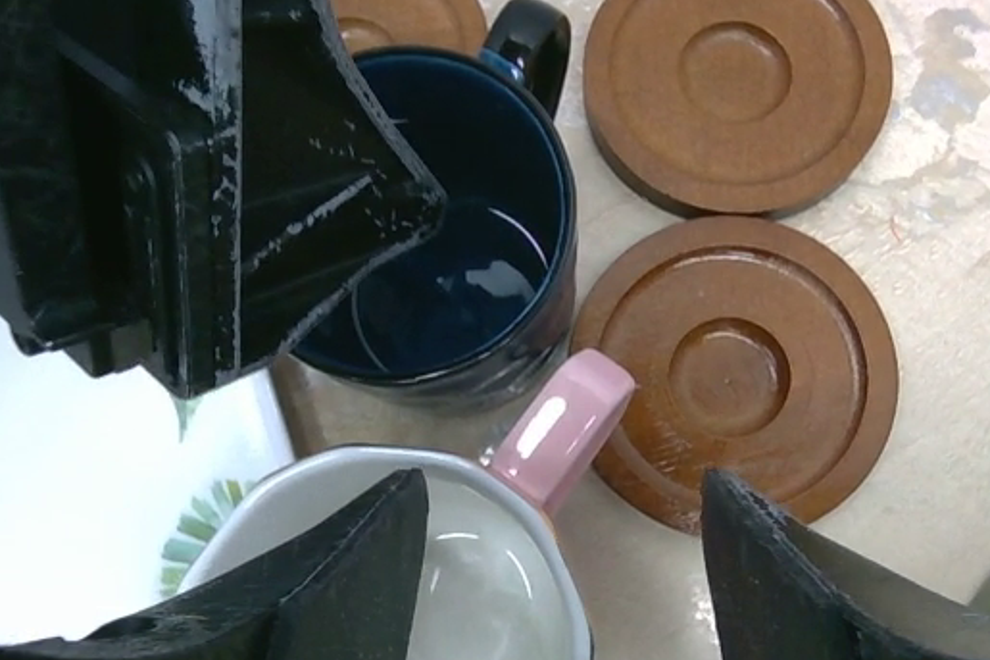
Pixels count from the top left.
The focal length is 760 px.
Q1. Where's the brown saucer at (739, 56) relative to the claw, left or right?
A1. Should be right.

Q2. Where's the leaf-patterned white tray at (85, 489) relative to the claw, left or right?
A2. Should be left.

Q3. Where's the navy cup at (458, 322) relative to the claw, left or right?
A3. Should be left.

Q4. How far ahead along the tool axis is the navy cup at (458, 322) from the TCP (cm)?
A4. Approx. 10.6 cm.

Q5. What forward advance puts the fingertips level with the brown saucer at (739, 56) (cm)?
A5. That'd be 18.8 cm.

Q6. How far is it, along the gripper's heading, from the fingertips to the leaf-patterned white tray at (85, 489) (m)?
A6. Looks like 0.058 m.

